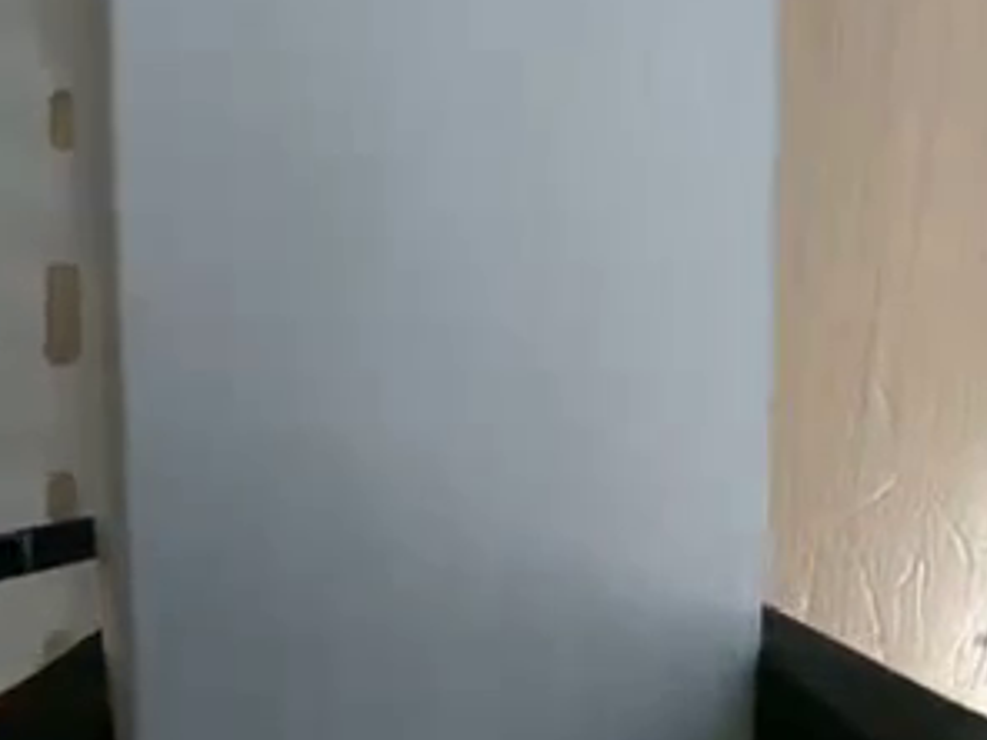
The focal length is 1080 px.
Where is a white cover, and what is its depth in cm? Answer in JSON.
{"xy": [441, 405], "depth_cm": 6.9}
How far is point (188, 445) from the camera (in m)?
0.07
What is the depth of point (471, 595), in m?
0.07
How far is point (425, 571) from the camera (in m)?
0.07
